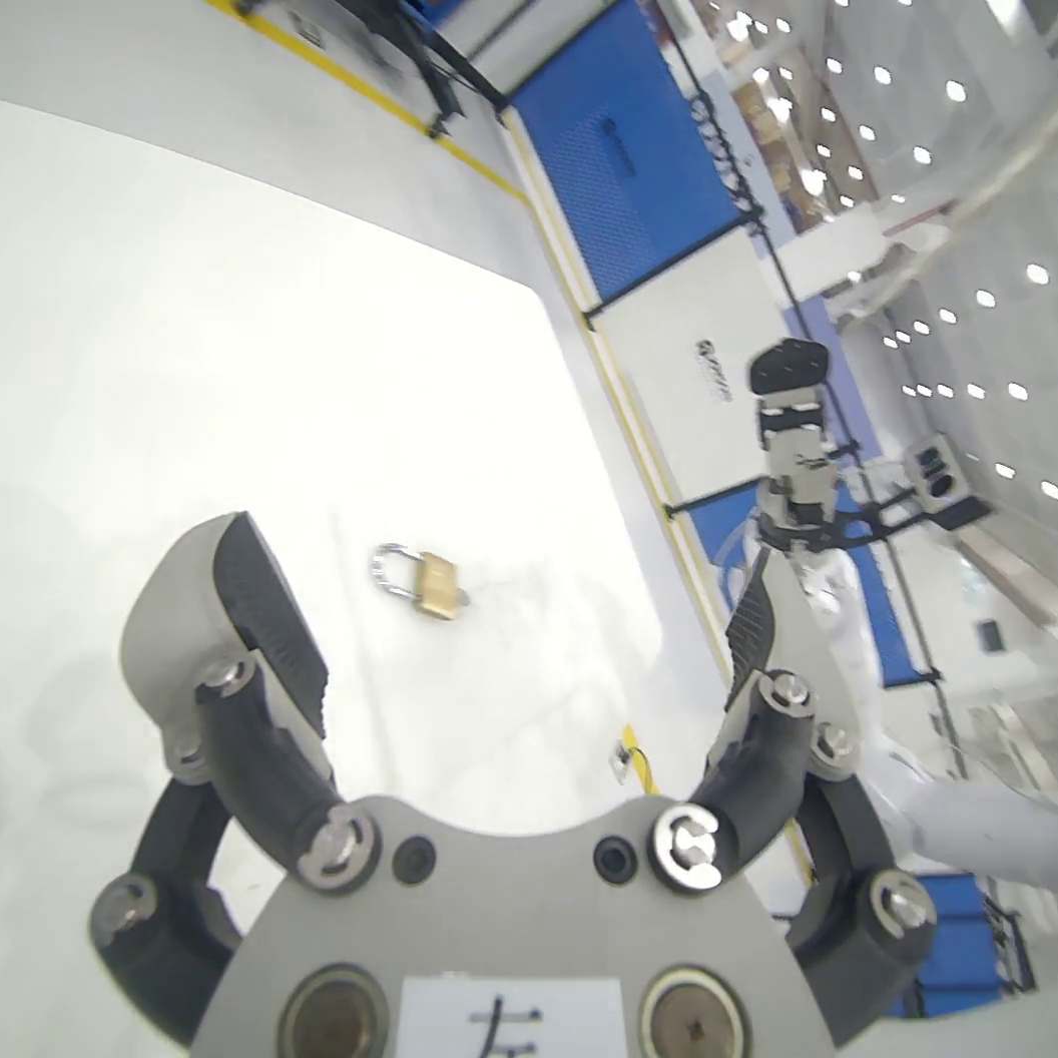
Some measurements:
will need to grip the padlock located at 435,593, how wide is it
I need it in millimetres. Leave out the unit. 40
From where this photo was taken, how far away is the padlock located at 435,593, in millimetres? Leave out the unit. 365
